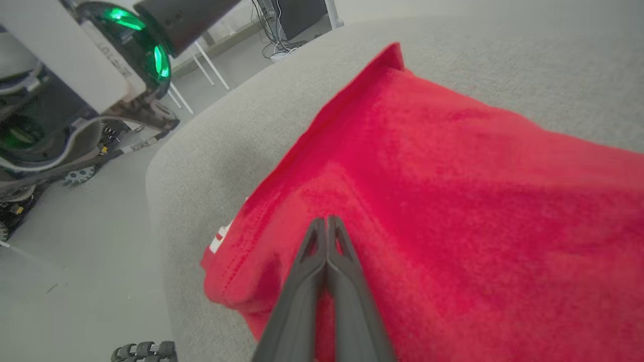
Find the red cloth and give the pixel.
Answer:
(452, 210)

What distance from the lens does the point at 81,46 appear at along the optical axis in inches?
3.55

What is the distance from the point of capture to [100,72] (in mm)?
95

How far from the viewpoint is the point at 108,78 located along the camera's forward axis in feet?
0.320
